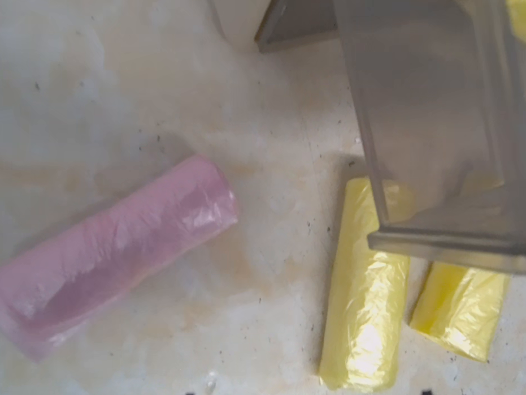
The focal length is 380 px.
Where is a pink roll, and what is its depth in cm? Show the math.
Pixel: (52, 288)
Edges: (88, 218), (135, 285)
Size in the image = √((135 - 88)² + (285 - 218)²) = 82 px
Physical size ≈ 3.1 cm
Depth = focal length · physical size / size in the image = 380 · 3.1 / 82 = 14.4 cm
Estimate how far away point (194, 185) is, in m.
0.16
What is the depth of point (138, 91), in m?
0.18
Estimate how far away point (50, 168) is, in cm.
16.9
